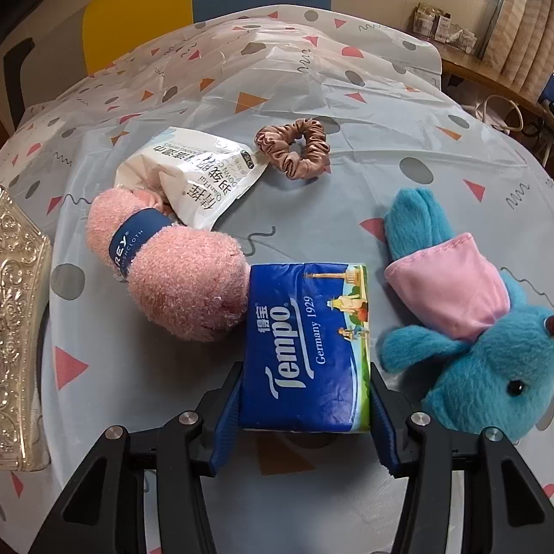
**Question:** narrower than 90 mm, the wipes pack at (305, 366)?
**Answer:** yep

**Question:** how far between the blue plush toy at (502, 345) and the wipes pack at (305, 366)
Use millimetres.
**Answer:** That's roughly 76 mm.

